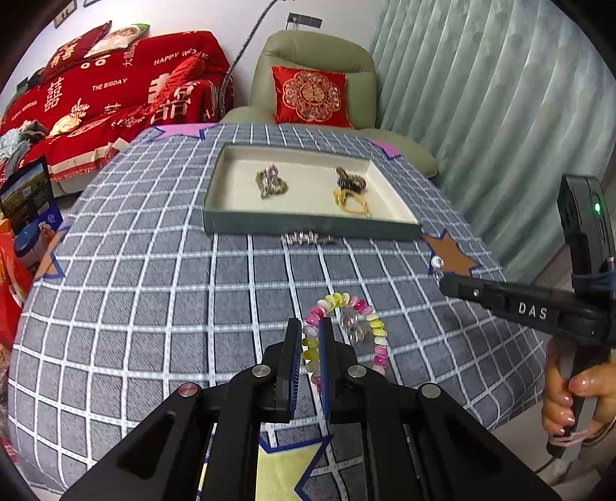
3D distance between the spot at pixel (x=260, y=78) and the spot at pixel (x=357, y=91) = 0.577 meters
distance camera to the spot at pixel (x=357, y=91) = 1.138 meters
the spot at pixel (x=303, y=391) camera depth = 0.169 meters
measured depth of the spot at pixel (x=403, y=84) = 1.070 meters
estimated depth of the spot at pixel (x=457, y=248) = 0.364 meters
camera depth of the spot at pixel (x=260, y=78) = 1.017 meters
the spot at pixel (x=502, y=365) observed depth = 0.217 meters
